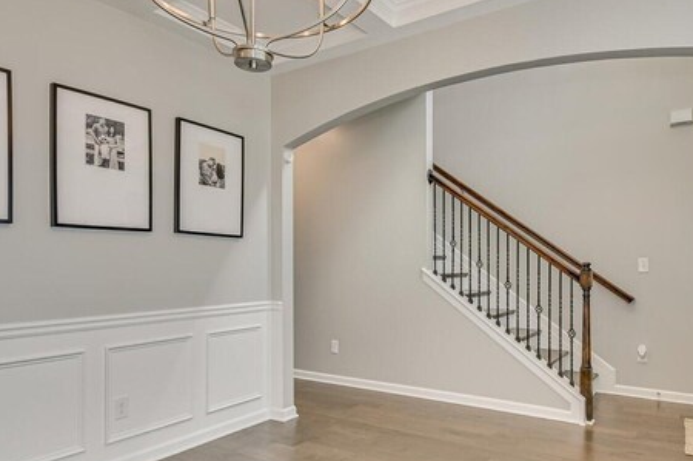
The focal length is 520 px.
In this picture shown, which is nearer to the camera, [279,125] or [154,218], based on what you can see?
[154,218]

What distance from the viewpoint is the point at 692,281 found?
4.03m

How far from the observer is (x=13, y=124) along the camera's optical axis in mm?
2642

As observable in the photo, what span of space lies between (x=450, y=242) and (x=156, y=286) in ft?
9.42

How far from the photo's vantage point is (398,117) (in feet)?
15.5

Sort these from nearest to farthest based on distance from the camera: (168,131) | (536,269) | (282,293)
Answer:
1. (168,131)
2. (282,293)
3. (536,269)

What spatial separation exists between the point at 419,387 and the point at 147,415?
221 cm

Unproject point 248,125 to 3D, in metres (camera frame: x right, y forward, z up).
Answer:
(-0.68, 3.87, 0.74)

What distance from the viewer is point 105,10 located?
10.1 ft

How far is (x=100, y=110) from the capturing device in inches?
118

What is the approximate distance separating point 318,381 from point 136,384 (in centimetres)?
224

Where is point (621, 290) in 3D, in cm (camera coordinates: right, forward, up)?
(238, 434, -52)

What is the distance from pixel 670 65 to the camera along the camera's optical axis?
4.22 meters

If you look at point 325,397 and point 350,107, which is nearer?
point 350,107

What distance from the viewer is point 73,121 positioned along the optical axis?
9.38 feet

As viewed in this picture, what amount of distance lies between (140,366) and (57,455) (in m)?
0.60

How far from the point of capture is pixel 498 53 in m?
2.94

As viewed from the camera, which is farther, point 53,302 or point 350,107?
point 350,107

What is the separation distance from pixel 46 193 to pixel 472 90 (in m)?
3.97

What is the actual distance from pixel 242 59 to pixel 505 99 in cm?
393

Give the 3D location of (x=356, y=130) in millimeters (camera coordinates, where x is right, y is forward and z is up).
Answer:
(107, 4989, 931)

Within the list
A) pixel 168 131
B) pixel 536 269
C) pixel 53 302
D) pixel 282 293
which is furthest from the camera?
pixel 536 269

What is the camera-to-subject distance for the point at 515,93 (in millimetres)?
5037
